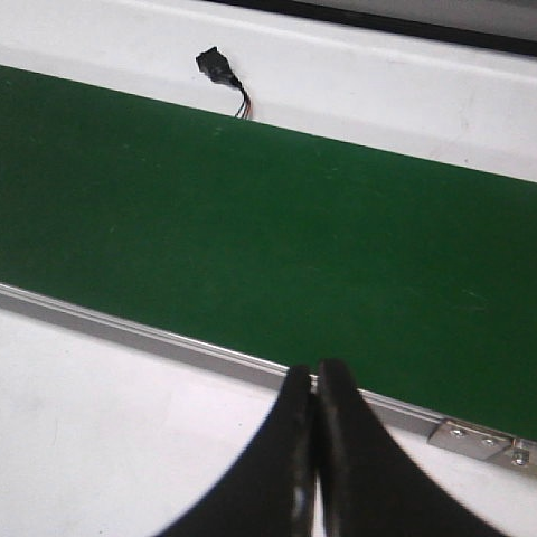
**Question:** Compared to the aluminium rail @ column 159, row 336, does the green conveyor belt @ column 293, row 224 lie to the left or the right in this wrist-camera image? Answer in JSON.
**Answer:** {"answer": "right"}

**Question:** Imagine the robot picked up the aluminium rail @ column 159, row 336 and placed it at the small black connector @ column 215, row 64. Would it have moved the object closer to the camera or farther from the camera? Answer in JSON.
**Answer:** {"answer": "farther"}

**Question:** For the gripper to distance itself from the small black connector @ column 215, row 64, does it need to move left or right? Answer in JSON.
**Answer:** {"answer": "right"}

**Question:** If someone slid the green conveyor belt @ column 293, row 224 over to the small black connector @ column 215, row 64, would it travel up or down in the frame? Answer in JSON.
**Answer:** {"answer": "up"}

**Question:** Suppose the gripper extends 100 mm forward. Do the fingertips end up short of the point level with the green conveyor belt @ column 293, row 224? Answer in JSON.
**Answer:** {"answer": true}

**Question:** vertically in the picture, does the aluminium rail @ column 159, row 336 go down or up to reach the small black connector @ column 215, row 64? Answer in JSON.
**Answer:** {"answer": "up"}

